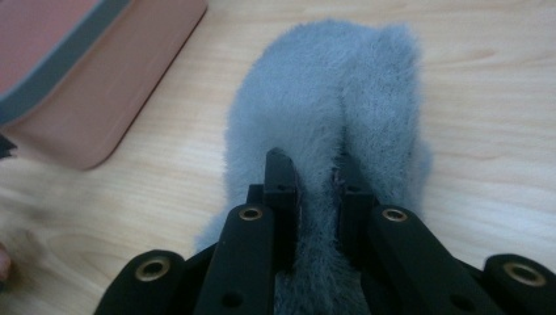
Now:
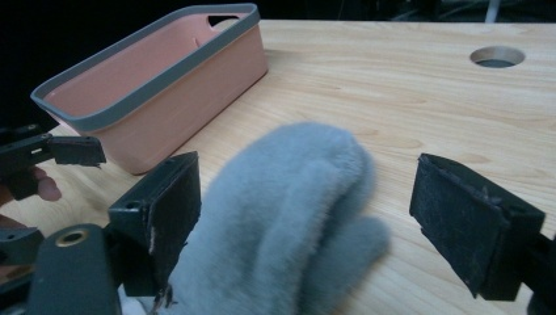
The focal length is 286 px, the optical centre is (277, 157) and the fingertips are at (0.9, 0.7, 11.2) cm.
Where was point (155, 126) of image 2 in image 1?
[94, 100]
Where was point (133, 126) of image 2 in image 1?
[64, 106]
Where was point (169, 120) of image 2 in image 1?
[111, 88]
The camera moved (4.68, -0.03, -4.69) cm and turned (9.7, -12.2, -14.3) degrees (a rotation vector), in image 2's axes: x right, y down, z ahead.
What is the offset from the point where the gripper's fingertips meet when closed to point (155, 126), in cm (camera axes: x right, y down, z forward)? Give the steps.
Match in image 1: (94, 100)
Lens distortion: small
With the camera's turn undone = (94, 100) rotated by (-9.7, 12.2, 14.3) degrees = (185, 121)
Disparity in x = 185 − 155 = 30 px
Pixels from centre = 185 − 277 = -92 px
Depth = (focal length × move right − pixels from centre × move ahead) / disparity = (286 × 4.68 − (-92) × (-4.69)) / 30 = (1338.48 − 431.48) / 30 = 907 / 30 = 30.2 cm
Right of the camera = (x − centre x) × depth / focal length = (155 − 277) × 30.2 / 286 = -12.9 cm
Down from the camera = (y − centre y) × depth / focal length = (126 − 157) × 30.2 / 286 = -3.3 cm
From the fingertips = (right, down, depth) − fingertips = (-12.9, -3.3, 30.2) − (0.9, 0.7, 11.2) = (-13.8, -4.0, 19.0) cm
Between the fingers? no
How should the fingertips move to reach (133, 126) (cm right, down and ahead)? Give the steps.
Match in image 1: (64, 106)
Lens distortion: small
With the camera's turn undone = (64, 106) rotated by (-9.7, 12.2, 14.3) degrees = (161, 121)
Disparity in x = 161 − 133 = 28 px
Pixels from centre = 161 − 277 = -116 px
Depth = (focal length × move right − pixels from centre × move ahead) / disparity = (286 × 4.68 − (-116) × (-4.69)) / 28 = (1338.48 − 544.04) / 28 = 794.44 / 28 = 28.4 cm
Right of the camera = (x − centre x) × depth / focal length = (133 − 277) × 28.4 / 286 = -14.3 cm
Down from the camera = (y − centre y) × depth / focal length = (126 − 157) × 28.4 / 286 = -3.1 cm
From the fingertips = (right, down, depth) − fingertips = (-14.3, -3.1, 28.4) − (0.9, 0.7, 11.2) = (-15.2, -3.8, 17.2) cm
Between the fingers? no
